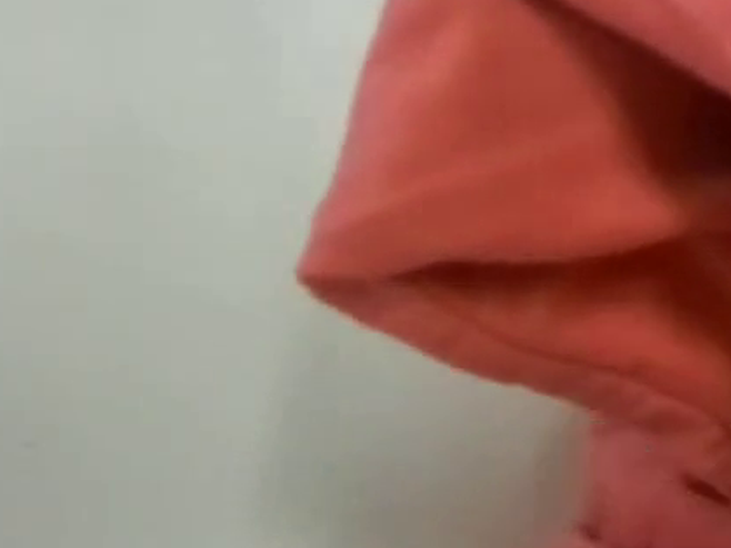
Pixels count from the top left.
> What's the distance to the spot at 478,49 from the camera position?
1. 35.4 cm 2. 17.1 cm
2.
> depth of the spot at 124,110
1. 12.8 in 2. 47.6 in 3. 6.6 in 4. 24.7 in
1.
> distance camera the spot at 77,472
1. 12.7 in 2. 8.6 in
1.
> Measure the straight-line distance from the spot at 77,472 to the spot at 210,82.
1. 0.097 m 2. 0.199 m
1.
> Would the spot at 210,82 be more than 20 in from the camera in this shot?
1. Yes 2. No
2.
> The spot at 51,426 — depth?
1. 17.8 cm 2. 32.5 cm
2.
